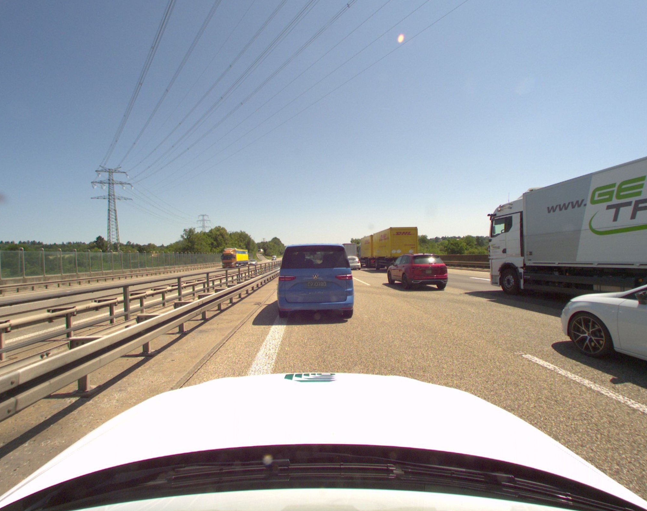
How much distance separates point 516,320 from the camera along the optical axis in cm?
738

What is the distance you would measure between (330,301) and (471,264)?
26.8 meters

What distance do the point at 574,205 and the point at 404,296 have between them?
223 inches

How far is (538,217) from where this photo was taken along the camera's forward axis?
10.7 meters

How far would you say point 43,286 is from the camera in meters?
26.7

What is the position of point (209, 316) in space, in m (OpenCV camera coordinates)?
(-2.82, 1.48, 7.47)

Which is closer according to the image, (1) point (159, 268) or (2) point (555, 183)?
(2) point (555, 183)

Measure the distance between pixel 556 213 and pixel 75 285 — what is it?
38292 millimetres

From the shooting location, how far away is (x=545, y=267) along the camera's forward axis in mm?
10714

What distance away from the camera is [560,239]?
9.73m

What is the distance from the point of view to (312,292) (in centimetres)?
729

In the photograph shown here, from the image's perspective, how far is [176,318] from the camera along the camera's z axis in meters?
4.92

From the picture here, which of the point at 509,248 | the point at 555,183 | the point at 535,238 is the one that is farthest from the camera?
the point at 509,248

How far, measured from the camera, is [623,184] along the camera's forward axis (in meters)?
7.96

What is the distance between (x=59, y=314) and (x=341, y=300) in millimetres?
5591

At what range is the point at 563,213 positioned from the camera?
9.62 meters

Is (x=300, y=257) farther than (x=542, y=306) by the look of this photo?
No

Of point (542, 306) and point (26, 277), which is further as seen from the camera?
point (26, 277)

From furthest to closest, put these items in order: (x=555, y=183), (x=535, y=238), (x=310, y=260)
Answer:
(x=535, y=238), (x=555, y=183), (x=310, y=260)

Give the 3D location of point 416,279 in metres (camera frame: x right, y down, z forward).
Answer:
(3.96, 1.01, 13.74)

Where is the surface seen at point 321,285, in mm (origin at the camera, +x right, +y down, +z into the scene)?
(-70, 698, 7345)

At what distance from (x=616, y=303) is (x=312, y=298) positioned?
5.07 meters

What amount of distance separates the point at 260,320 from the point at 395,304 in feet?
14.6
